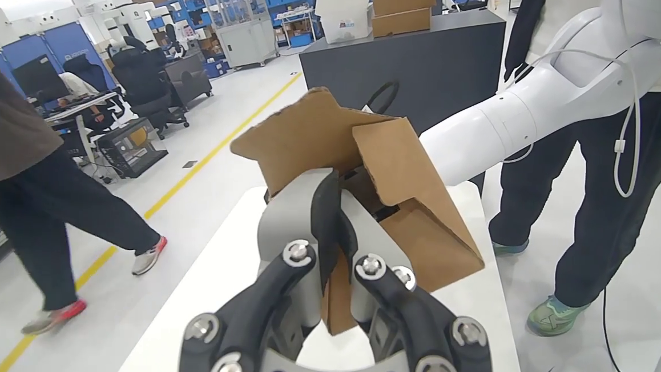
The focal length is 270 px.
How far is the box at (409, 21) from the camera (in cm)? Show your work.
Physical size: about 20.9 cm
Endpoints: (372, 27), (430, 18)
Apparent size = sqrt((430 - 372)^2 + (27 - 18)^2) = 59 px
Distance = focal length * physical size / apparent size = 270 * 20.9 / 59 = 95.6 cm
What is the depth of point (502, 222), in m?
1.103
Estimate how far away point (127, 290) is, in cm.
145.6
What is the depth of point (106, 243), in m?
1.835
